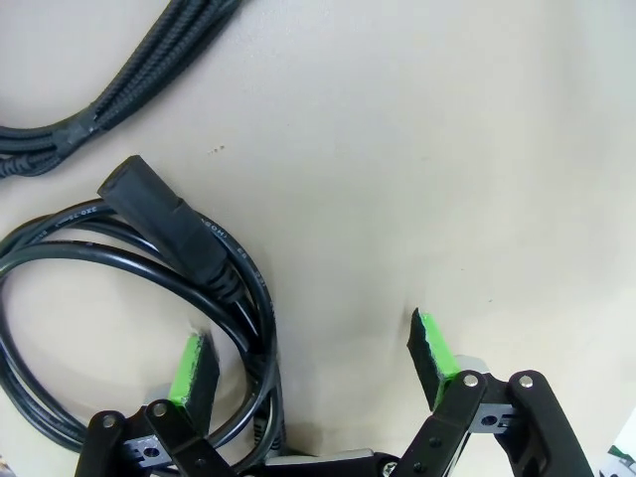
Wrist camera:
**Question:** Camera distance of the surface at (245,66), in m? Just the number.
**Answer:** 0.113

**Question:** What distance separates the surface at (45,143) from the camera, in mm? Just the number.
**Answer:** 101

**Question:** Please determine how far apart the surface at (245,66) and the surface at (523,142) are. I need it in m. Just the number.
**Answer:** 0.116

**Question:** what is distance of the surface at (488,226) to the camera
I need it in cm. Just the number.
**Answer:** 14.5

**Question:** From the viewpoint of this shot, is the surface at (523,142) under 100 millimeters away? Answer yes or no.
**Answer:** no

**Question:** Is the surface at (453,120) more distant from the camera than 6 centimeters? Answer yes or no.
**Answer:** yes

